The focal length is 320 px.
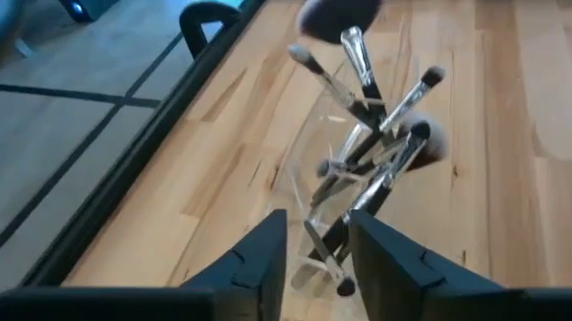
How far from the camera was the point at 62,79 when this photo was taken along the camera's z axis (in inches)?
92.45

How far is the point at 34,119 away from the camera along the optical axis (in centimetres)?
206.5

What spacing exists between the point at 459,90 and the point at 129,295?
0.357 metres

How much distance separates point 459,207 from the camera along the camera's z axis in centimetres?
24.3

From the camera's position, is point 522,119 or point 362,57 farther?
point 522,119

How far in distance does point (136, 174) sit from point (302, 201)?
0.183m

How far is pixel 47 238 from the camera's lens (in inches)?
55.45

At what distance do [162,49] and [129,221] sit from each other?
232.5cm

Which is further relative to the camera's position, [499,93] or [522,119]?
[499,93]

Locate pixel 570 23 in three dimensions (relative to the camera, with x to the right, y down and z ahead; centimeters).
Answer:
(31.8, -15.4, 35.2)

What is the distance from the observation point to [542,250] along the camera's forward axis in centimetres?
21.2

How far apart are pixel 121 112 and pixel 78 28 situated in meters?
1.574

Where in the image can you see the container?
(360, 177)

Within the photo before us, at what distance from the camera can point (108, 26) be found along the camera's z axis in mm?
2797

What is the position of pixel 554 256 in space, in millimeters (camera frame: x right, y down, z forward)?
(182, 65, 208)

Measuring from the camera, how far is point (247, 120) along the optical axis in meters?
0.359

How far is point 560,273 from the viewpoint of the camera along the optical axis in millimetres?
201
